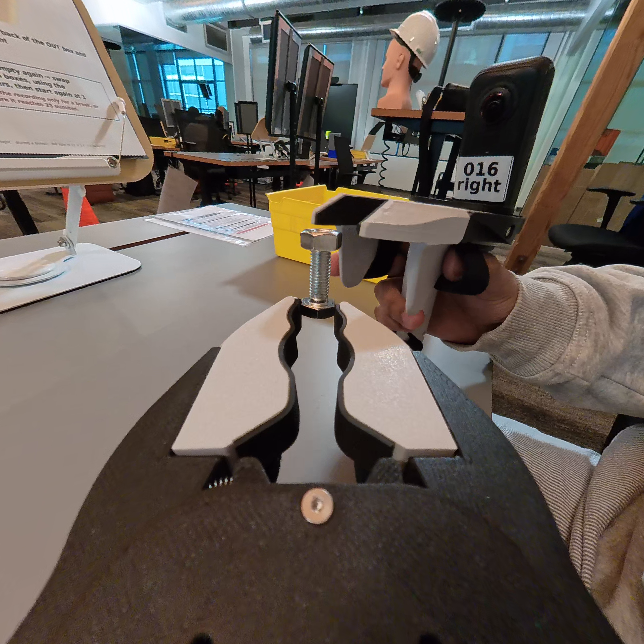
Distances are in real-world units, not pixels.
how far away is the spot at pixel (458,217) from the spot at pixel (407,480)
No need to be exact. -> ~11 cm
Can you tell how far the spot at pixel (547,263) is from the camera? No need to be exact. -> ~287 cm
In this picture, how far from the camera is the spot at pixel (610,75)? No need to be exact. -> ~178 cm
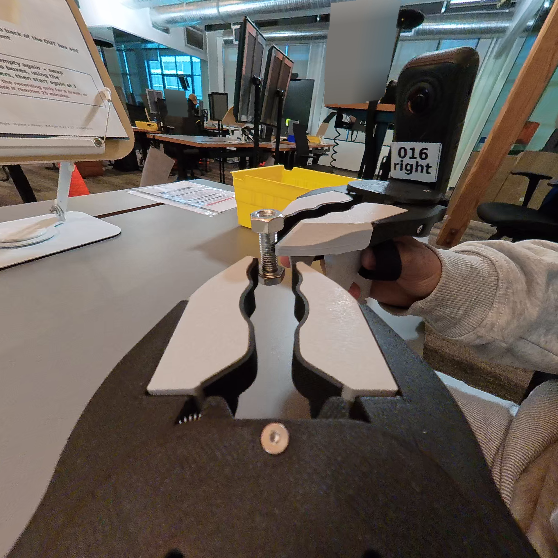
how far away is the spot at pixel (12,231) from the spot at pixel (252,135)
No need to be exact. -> ~311 cm
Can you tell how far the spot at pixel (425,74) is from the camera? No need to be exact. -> ~15 cm
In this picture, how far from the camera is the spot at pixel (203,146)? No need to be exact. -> ~207 cm
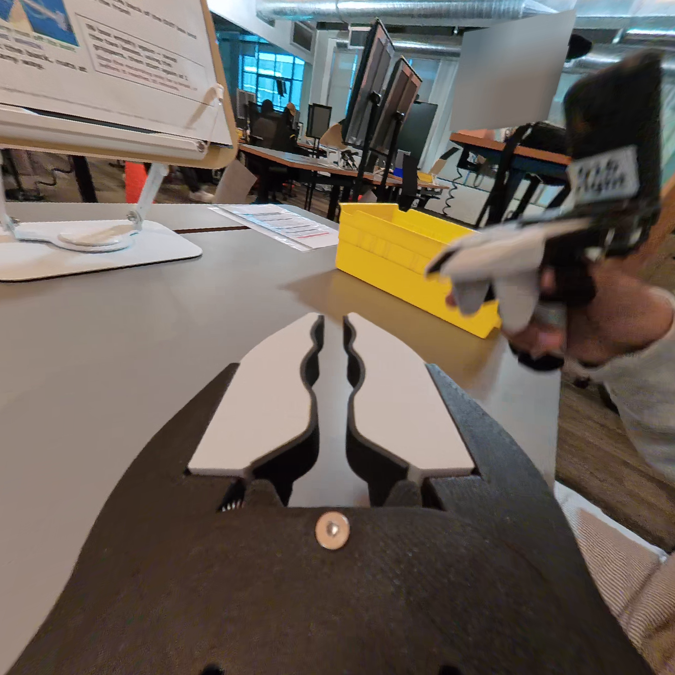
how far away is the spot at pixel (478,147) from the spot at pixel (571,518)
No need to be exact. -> ~173 cm
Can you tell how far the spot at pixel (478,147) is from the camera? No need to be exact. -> ~146 cm
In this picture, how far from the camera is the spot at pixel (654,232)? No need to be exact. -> ~199 cm
